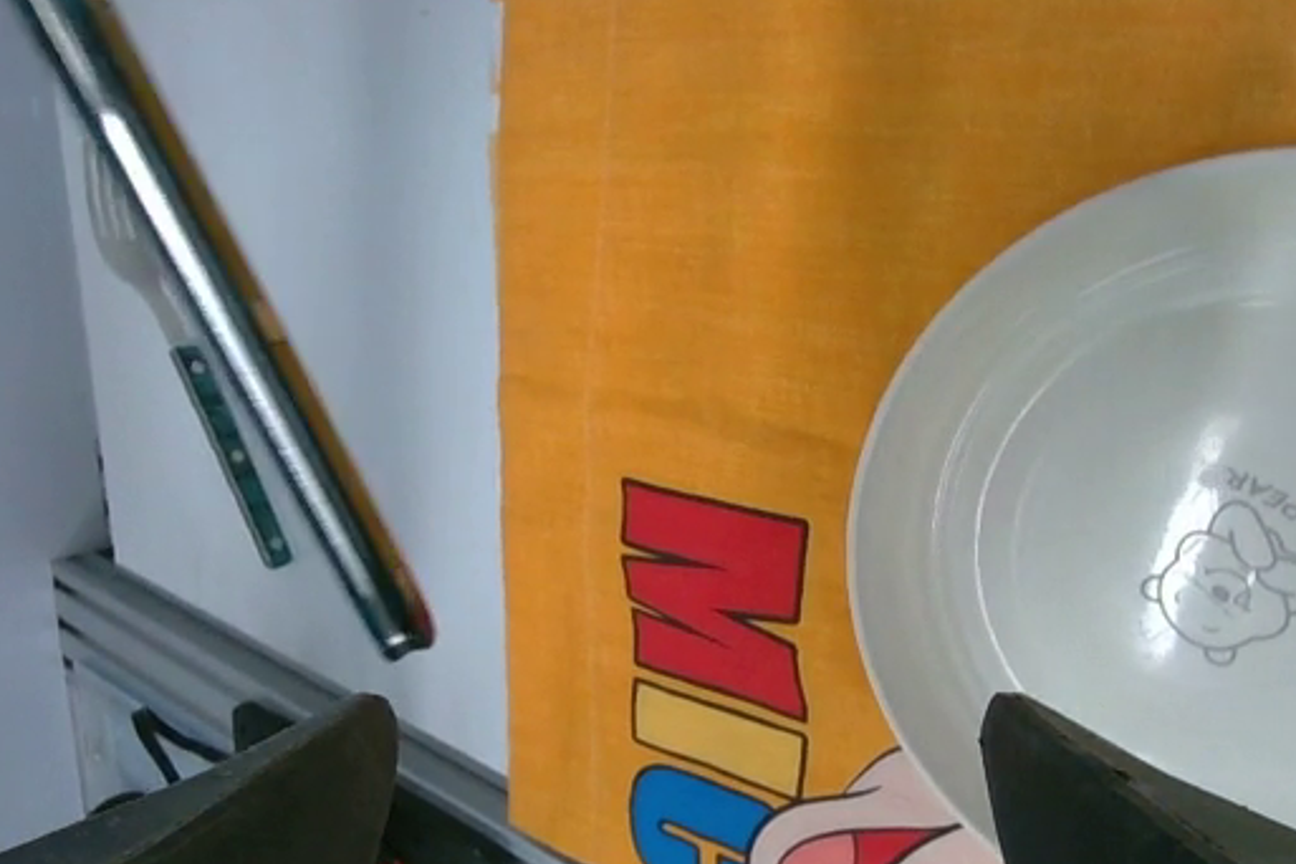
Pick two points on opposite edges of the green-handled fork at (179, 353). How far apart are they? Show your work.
Actual size ≈ 22.9 cm
Endpoints: (84, 163), (284, 563)
Size in the image = sqrt((284 - 84)^2 + (563 - 163)^2) = 447 px
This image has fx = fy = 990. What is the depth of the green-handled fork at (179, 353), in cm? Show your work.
Distance = focal length * actual size / size in the image = 990 * 22.9 / 447 = 50.7 cm
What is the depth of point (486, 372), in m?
0.379
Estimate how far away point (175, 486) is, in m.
0.532
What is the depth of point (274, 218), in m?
0.424
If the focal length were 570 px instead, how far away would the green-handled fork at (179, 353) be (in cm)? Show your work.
Distance = focal length * actual size / size in the image = 570 * 22.9 / 447 = 29.2 cm
